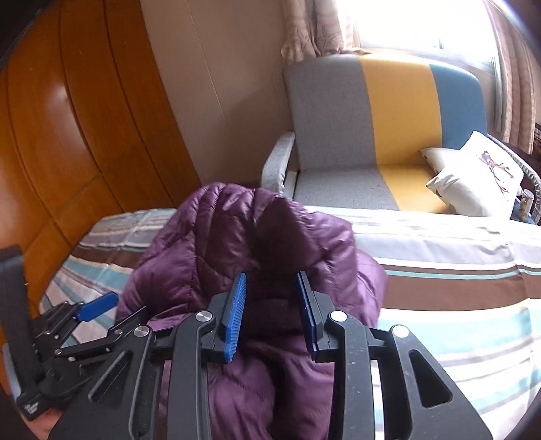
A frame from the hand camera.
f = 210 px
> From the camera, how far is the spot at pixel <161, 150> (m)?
1.366m.
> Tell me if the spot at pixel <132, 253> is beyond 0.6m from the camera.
No.
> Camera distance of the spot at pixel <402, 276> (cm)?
23.3cm.
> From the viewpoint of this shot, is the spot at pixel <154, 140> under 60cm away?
No.
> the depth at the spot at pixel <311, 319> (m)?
0.076m.
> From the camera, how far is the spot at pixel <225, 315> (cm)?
7.8cm.
